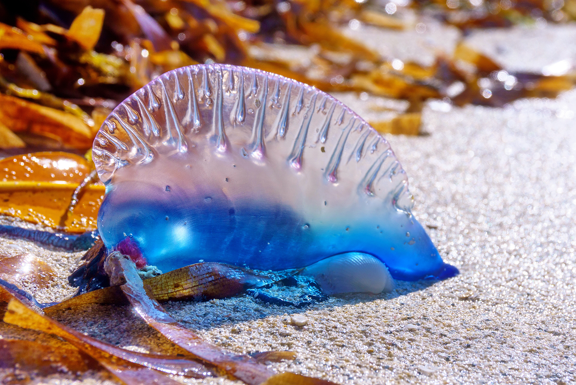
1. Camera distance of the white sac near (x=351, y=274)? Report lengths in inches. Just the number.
11.6
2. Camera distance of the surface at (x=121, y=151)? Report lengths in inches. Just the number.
10.9
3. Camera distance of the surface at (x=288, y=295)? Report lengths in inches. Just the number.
11.4
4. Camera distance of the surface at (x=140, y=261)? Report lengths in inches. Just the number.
11.1
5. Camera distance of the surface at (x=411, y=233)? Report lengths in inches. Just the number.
12.1
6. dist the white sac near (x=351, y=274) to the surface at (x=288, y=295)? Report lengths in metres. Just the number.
0.026
